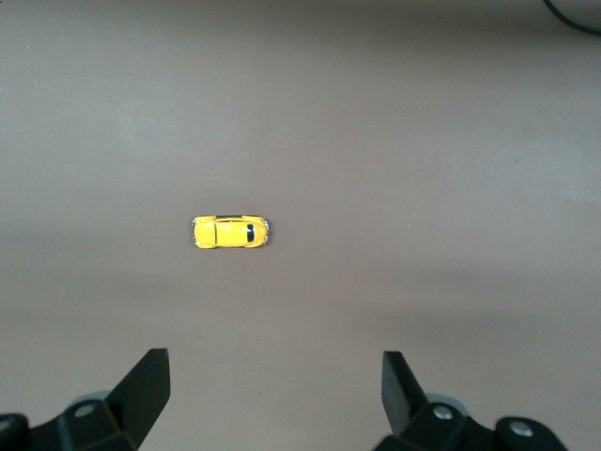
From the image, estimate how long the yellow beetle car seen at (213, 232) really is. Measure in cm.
About 10.7 cm
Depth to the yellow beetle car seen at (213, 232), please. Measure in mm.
About 508 mm
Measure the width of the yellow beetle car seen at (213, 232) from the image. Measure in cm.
About 4.4 cm
